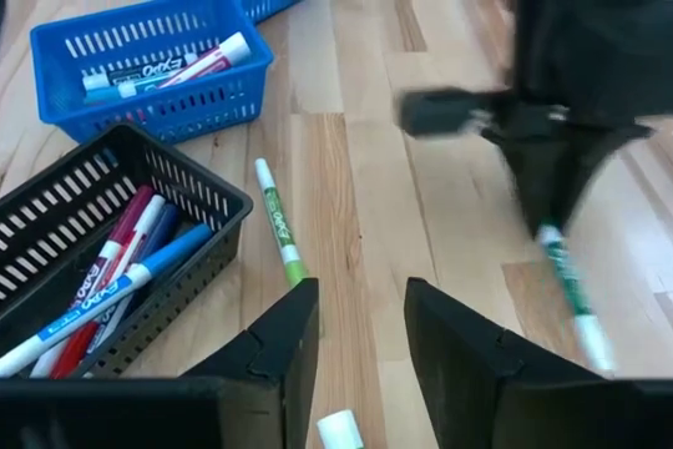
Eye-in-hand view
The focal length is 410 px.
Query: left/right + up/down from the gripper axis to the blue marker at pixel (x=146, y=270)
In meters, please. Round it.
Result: 0.11 to the left, then 0.04 down
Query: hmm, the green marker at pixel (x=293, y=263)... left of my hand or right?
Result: left
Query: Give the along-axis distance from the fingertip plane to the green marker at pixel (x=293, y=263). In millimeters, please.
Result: 126
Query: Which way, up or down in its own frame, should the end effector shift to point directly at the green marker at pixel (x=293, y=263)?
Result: down
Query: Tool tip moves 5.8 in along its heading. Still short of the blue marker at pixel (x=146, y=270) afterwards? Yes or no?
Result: No
